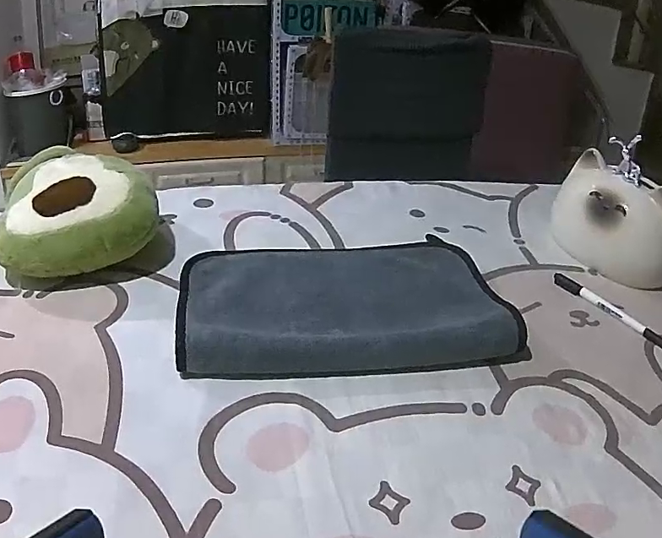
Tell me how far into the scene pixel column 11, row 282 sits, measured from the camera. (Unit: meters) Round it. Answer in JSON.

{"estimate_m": 0.59}

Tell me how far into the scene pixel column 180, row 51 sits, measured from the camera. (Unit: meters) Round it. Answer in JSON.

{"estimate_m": 2.12}

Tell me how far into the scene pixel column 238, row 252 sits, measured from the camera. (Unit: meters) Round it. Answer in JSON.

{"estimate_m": 0.65}

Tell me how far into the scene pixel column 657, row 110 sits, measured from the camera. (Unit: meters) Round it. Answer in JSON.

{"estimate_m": 2.88}

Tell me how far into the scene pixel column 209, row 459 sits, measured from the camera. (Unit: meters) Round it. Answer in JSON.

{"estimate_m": 0.42}

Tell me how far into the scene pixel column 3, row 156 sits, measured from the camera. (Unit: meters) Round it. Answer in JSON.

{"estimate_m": 2.11}

